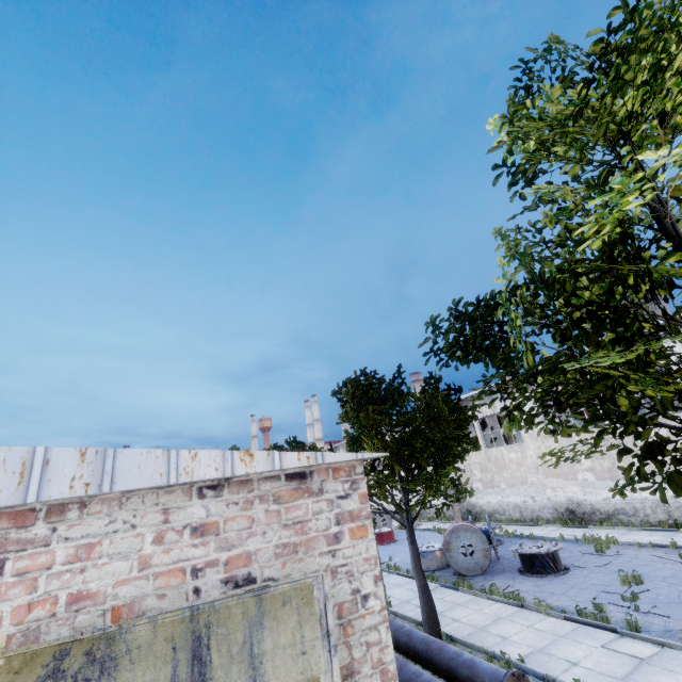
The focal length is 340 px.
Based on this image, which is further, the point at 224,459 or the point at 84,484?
the point at 224,459

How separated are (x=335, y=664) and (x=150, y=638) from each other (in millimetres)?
1621

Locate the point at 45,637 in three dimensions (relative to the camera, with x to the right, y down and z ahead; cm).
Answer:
(-241, 241, 277)

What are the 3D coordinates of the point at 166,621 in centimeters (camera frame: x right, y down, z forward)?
(-149, 240, 291)

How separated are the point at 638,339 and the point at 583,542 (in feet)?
63.8

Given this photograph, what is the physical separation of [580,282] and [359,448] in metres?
11.1

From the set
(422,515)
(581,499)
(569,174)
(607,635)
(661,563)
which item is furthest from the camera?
(422,515)

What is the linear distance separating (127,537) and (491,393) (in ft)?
15.2

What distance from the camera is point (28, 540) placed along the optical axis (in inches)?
116

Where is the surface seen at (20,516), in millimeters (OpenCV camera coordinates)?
(-2812, 1539, 2994)

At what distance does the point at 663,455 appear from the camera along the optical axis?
473cm

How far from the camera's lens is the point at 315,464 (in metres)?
4.05

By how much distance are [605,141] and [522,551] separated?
52.3 ft

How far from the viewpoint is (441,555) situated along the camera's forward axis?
57.5 feet

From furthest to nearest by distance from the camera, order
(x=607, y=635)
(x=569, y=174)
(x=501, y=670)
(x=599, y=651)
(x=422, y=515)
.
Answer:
(x=422, y=515), (x=607, y=635), (x=599, y=651), (x=501, y=670), (x=569, y=174)

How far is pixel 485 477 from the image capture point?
91.7 feet

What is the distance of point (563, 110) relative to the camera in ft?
17.5

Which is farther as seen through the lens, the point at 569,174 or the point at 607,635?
the point at 607,635

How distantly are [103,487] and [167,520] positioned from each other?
70 centimetres

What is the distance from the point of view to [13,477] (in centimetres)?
289

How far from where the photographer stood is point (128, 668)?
108 inches

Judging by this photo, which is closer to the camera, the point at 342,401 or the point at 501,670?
the point at 501,670

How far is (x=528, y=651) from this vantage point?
885cm
